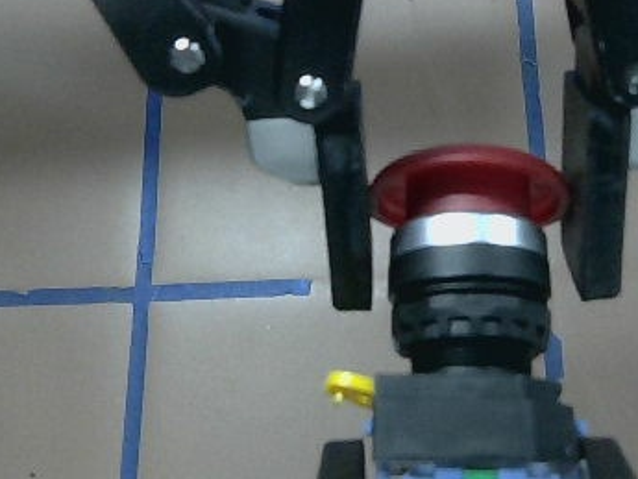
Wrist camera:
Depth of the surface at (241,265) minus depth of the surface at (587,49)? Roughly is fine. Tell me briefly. 39cm more distance.
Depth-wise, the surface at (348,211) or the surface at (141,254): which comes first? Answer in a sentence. The surface at (348,211) is nearer.
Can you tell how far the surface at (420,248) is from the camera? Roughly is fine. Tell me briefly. Somewhere near 16cm.
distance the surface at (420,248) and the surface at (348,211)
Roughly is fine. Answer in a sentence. My estimate is 2cm.
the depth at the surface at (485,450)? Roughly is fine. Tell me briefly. Looks like 14cm.
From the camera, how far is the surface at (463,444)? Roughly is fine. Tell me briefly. About 14cm from the camera.
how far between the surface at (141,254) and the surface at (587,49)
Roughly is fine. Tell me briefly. Best guess: 43cm.
